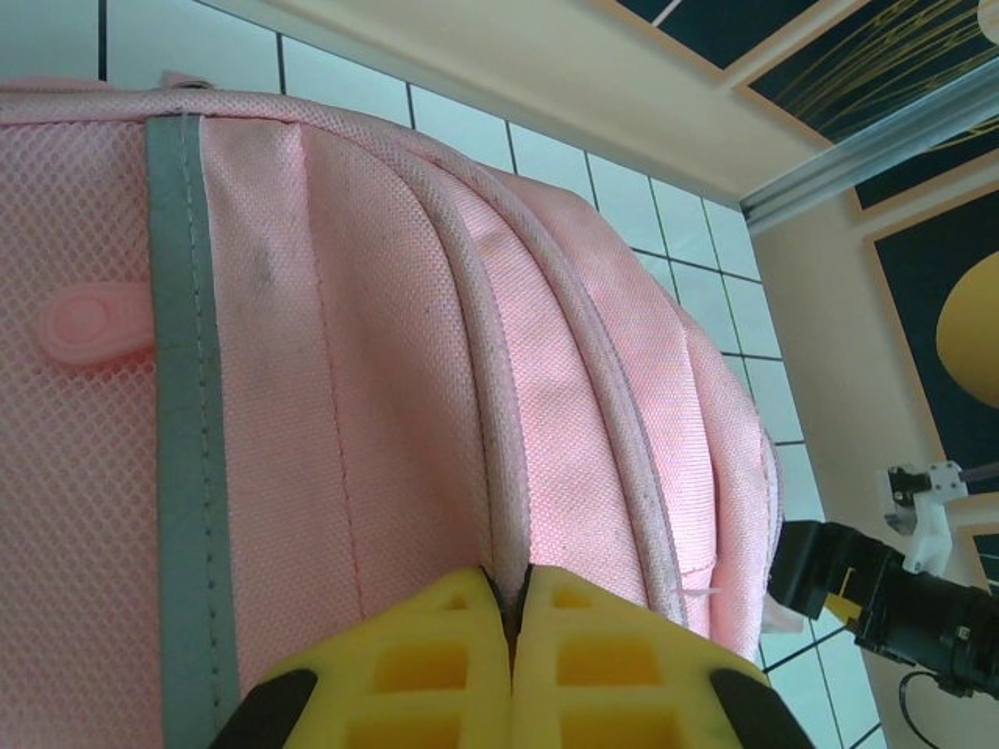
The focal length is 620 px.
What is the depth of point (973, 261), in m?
0.666
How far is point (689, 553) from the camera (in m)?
0.134
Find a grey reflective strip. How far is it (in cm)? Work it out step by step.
Pixel: (195, 578)
Edges: (159, 433), (223, 430)
Apparent size = √((223 - 159)² + (433 - 430)²) = 64 px
Actual size ≈ 1.2 cm
Depth = focal length · actual size / apparent size = 620 · 1.2 / 64 = 11.6 cm
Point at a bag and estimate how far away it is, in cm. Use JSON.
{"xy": [331, 362], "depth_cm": 12.9}
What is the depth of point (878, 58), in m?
0.600
